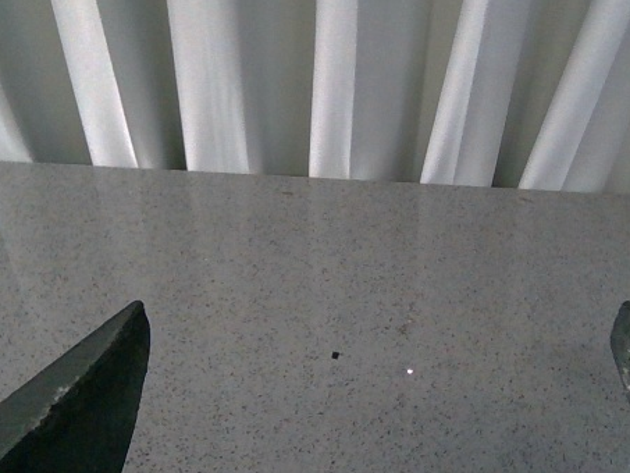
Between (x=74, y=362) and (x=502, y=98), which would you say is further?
(x=502, y=98)

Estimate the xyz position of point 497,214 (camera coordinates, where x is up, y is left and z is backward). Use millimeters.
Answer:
(24, -203, -615)

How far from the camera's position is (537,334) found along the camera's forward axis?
0.466m

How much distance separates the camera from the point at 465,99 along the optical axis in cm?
58.9

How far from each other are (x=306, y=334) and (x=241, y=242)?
144mm

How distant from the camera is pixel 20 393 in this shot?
2.98 inches

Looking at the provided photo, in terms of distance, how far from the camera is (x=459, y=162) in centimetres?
64.8

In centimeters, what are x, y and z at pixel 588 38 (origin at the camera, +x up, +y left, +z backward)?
(19.7, -27.3, -53.6)

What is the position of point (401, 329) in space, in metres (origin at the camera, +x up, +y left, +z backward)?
(-0.077, -0.072, -0.468)

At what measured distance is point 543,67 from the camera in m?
0.600

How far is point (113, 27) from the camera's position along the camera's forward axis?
0.577 metres

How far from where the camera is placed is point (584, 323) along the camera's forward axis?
1.567 feet

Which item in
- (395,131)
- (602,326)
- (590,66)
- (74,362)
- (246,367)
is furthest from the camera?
(395,131)

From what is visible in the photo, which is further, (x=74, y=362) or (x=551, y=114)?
(x=551, y=114)

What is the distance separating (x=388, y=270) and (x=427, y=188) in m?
0.170

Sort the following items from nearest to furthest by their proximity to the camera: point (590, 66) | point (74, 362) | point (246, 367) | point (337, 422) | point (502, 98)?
point (74, 362) → point (337, 422) → point (246, 367) → point (590, 66) → point (502, 98)

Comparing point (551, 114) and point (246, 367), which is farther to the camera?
point (551, 114)

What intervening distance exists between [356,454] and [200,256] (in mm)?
252

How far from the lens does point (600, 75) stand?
555 mm

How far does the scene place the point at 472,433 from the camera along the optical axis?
1.272 ft

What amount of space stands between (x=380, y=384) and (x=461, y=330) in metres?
0.093

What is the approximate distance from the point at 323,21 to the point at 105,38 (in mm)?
232

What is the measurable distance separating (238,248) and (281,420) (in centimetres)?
20.6
